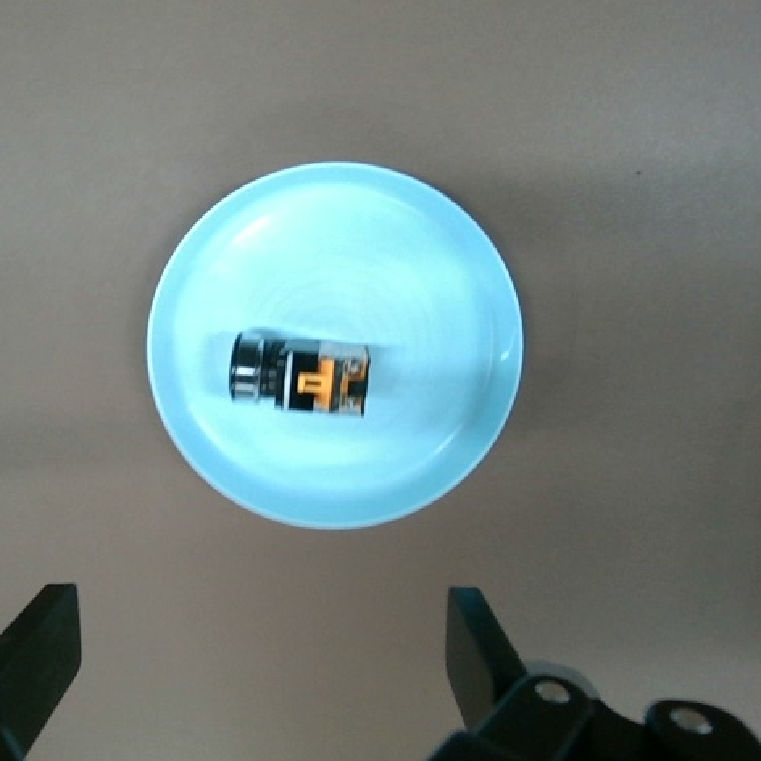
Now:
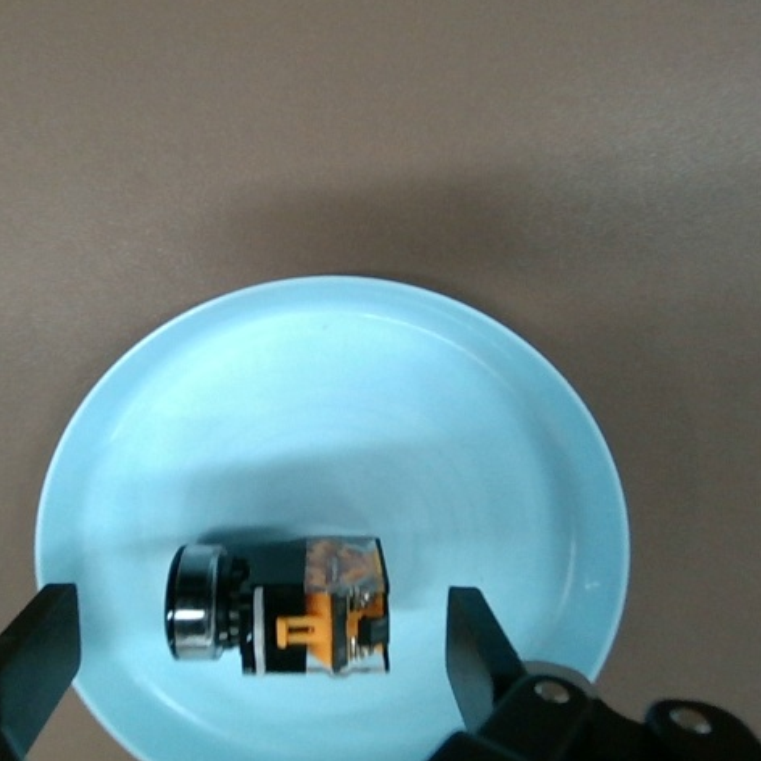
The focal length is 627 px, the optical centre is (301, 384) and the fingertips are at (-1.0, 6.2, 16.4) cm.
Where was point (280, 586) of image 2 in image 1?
[304, 354]
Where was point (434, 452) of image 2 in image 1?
[405, 286]
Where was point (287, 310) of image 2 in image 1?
[315, 186]
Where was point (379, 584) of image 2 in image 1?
[364, 359]
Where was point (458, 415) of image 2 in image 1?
[422, 263]
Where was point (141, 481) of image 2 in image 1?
[214, 296]
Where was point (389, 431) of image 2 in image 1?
[376, 271]
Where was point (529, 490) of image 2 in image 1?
[464, 316]
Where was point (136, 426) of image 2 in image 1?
[216, 258]
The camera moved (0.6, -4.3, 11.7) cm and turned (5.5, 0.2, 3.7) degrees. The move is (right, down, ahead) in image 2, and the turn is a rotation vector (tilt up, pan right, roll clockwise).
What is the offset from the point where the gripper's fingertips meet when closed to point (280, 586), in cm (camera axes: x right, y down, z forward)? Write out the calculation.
In image 1: (304, 354)
Lens distortion: small
Corrected for the turn = (304, 354) rotated by (-5.5, -0.2, -3.7) degrees = (302, 414)
Disparity in y = 414 - 586 = -172 px
Pixels from centre = 414 - 384 = 30 px
Depth = (focal length × move down - pixels from centre × move ahead) / disparity = (627 × (-4.3) - 30 × 11.7) / (-172) = (-2696.1 - 351) / (-172) = -3047.1 / (-172) = 17.7 cm
Right of the camera = (x - centre x) × depth / focal length = (280 - 301) × 17.7 / 627 = -0.6 cm
Down from the camera = (y - centre y) × depth / focal length = (586 - 384) × 17.7 / 627 = 5.7 cm
From the fingertips = (right, down, depth) - fingertips = (-0.6, 5.7, 17.7) - (-1.0, 6.2, 16.4) = (0.4, -0.5, 1.3) cm
Between the fingers? maybe
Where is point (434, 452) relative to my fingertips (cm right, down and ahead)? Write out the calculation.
In image 1: (405, 286)
Lens distortion: small
Corrected for the turn = (405, 286) rotated by (-5.5, -0.2, -3.7) degrees = (397, 341)
Disparity in y = 341 - 452 = -111 px
Pixels from centre = 341 - 384 = -43 px
Depth = (focal length × move down - pixels from centre × move ahead) / disparity = (627 × (-4.3) - (-43) × 11.7) / (-111) = (-2696.1 - (-503.1)) / (-111) = -2193 / (-111) = 19.8 cm
Right of the camera = (x - centre x) × depth / focal length = (434 - 301) × 19.8 / 627 = 4.2 cm
Down from the camera = (y - centre y) × depth / focal length = (452 - 384) × 19.8 / 627 = 2.1 cm
From the fingertips = (right, down, depth) - fingertips = (4.2, 2.1, 19.8) - (-1.0, 6.2, 16.4) = (5.2, -4.1, 3.4) cm
Between the fingers? no
